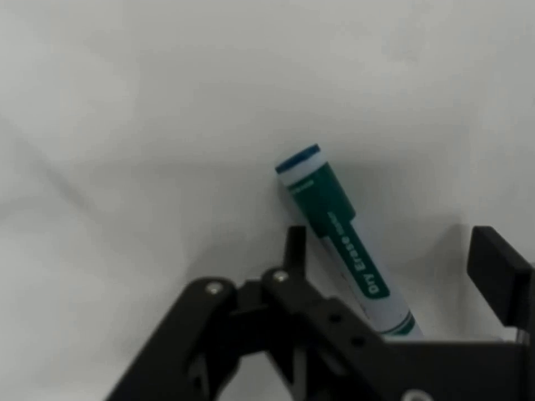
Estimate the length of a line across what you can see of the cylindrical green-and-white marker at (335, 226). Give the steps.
Physical span ≈ 8.2 cm
Edges: (294, 155), (399, 335)
Span in the image = √((399 - 294)² + (335 - 155)²) = 208 px
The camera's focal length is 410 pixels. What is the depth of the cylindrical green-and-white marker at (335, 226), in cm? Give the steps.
Depth = focal length × physical span / span in the image = 410 × 8.2 / 208 = 16.2 cm
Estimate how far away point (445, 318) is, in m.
0.18
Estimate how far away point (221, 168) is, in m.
0.17
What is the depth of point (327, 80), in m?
0.17
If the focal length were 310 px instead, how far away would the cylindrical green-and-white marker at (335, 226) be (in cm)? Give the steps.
Depth = focal length × physical span / span in the image = 310 × 8.2 / 208 = 12.2 cm
